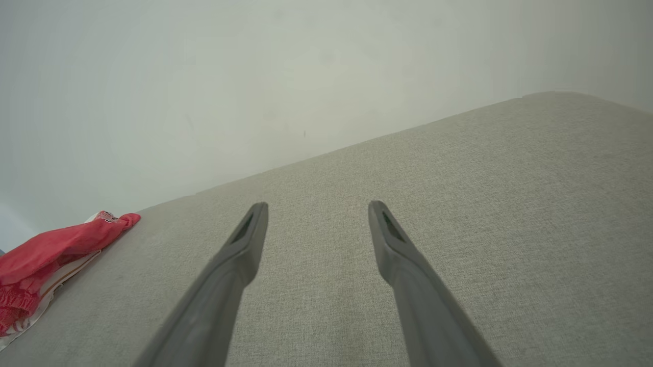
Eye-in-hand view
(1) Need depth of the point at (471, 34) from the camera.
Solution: ~51.8 centimetres.
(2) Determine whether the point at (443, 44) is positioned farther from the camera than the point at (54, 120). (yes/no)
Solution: No.
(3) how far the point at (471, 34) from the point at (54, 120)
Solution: ~111.0 centimetres.
